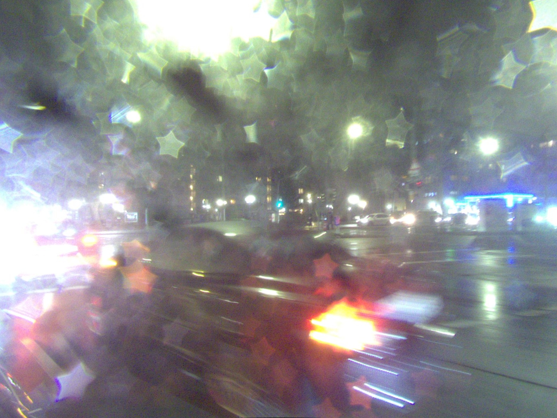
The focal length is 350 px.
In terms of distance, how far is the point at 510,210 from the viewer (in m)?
21.6

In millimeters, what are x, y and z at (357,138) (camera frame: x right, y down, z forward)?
(12936, -11232, 56431)

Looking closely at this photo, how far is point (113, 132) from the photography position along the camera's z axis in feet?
172

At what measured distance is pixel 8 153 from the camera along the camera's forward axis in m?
39.6

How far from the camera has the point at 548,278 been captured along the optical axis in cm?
761

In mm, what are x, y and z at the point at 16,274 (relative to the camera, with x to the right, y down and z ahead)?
(-5450, 1317, 7296)

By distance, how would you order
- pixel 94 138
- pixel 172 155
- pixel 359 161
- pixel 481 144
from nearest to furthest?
pixel 172 155, pixel 94 138, pixel 359 161, pixel 481 144

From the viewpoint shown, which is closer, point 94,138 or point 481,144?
point 94,138

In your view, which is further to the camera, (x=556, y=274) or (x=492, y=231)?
(x=492, y=231)

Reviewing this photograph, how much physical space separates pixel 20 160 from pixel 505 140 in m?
91.1

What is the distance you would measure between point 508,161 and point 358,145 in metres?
39.8

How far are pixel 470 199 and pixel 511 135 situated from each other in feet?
64.0

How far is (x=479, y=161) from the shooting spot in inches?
2943

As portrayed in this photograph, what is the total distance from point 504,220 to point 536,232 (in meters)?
2.11

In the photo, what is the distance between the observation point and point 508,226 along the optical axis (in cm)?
2148

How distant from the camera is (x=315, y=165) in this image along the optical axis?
246 feet

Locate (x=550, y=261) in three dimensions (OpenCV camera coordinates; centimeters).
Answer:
(807, 149, 1023)

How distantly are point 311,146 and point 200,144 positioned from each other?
2446cm

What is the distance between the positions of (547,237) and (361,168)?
3638 centimetres

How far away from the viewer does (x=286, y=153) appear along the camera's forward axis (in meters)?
76.1

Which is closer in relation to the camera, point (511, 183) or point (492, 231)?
point (492, 231)

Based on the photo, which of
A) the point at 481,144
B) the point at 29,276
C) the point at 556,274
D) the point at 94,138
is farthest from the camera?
the point at 481,144

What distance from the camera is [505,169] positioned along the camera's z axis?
78.5 m
